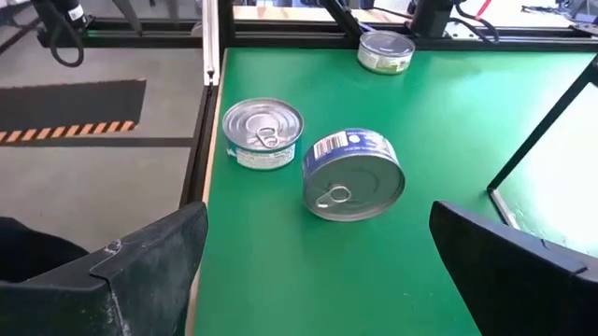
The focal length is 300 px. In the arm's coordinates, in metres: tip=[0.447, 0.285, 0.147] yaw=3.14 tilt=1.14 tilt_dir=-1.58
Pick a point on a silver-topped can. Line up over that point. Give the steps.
Silver-topped can: at (263, 121)
Going straight down, the gripper lands: below the image
Gap right in the image ~ -0.048 m
Gap up in the image ~ 0.202 m
Image right, in the arm's axes = (cos(yaw), sin(yaw)) = (cos(3.14), sin(3.14)) = (-1.000, 0.002)
Image up, in the arm's axes = (-sin(yaw), cos(yaw)) = (-0.002, -1.000)
Move = gap right * image right + gap up * image up = -0.048 * (-1.000, 0.002) + 0.202 * (-0.002, -1.000) = (0.048, -0.202) m
New position = tip + move = (0.447, 0.285) + (0.048, -0.202) = (0.495, 0.083) m
Distance to move = sqrt(0.048**2 + (-0.202)**2) = 0.208 m
Lined up before the move (within 0.02 m)? 0.208 >= 0.02, so no
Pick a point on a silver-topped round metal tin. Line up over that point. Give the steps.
Silver-topped round metal tin: at (385, 52)
Going straight down, the gripper lands: below the image
Gap right in the image ~ 0.123 m
Gap up in the image ~ 0.389 m
Image right, in the arm's axes = (cos(yaw), sin(yaw)) = (cos(3.14), sin(3.14)) = (-1.000, 0.002)
Image up, in the arm's axes = (-sin(yaw), cos(yaw)) = (-0.002, -1.000)
Move = gap right * image right + gap up * image up = 0.123 * (-1.000, 0.002) + 0.389 * (-0.002, -1.000) = (-0.124, -0.389) m
New position = tip + move = (0.447, 0.285) + (-0.124, -0.389) = (0.323, -0.104) m
Distance to move = sqrt((-0.124)**2 + (-0.389)**2) = 0.408 m
Lined up before the move (within 0.02 m)? 0.408 >= 0.02, so no
